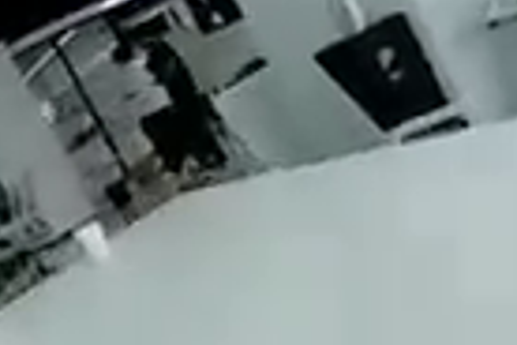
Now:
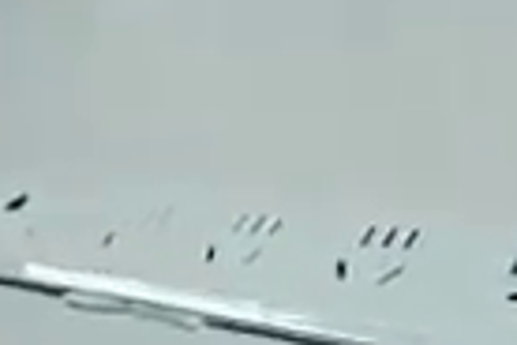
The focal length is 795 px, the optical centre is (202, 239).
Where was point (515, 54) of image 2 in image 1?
out of view
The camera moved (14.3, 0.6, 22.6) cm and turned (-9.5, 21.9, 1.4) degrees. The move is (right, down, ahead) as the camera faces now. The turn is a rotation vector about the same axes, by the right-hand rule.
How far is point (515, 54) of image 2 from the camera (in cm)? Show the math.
Match in image 1: out of view, so can't triangulate
Depth ~ 27.7 cm
